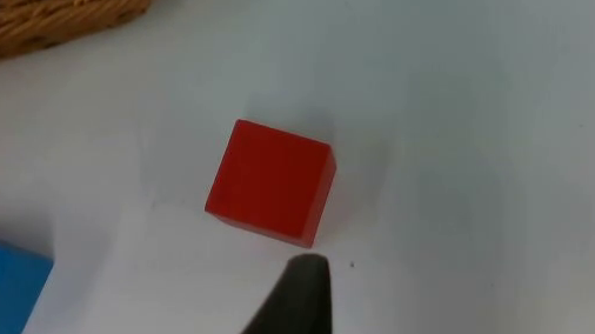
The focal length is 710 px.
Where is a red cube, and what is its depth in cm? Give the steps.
Location: (272, 181)
Edges: (256, 231), (288, 132)
Size in pixels = √((288 − 256)² + (231 − 132)²) = 104 px
Actual size ≈ 5.1 cm
Distance from the camera = focal length × actual size / size in pixels = 710 × 5.1 / 104 = 34.8 cm
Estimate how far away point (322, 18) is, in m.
0.427
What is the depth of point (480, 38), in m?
0.421
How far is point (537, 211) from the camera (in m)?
0.389
